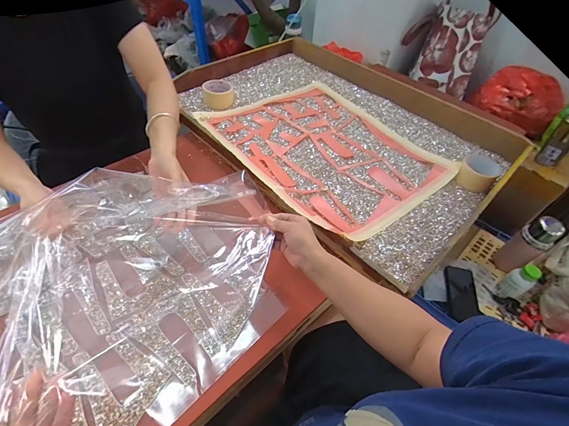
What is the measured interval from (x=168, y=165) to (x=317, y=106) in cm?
58.7

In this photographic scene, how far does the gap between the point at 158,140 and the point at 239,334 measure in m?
0.391

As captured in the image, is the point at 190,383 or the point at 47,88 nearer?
the point at 190,383

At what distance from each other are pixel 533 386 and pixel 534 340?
0.073 m

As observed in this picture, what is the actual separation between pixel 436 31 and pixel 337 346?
117.6 centimetres

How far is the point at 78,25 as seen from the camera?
0.600 m

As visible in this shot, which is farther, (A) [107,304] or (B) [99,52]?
(B) [99,52]

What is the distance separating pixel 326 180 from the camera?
0.732 meters

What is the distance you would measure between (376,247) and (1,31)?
836 mm

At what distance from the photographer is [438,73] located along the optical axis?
1154 millimetres

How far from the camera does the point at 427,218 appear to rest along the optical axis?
0.641 meters

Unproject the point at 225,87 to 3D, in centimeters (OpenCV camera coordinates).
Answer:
(-19.1, -40.5, 95.4)

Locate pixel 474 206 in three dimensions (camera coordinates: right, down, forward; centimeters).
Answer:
(43.9, -1.5, 68.3)

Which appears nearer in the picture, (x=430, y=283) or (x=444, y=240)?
(x=444, y=240)

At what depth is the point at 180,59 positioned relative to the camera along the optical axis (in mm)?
2006

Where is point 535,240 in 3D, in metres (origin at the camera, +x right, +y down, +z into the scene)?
(0.650, 0.072, 0.764)

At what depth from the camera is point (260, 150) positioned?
0.801 m

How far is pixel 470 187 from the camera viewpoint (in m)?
0.774

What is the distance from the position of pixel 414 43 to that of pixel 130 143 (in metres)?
1.133

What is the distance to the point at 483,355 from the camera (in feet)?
0.955

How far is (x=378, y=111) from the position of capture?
93.0 cm

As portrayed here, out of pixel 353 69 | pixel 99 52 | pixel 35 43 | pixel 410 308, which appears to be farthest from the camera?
pixel 353 69

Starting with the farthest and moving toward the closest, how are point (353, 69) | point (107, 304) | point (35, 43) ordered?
1. point (353, 69)
2. point (35, 43)
3. point (107, 304)
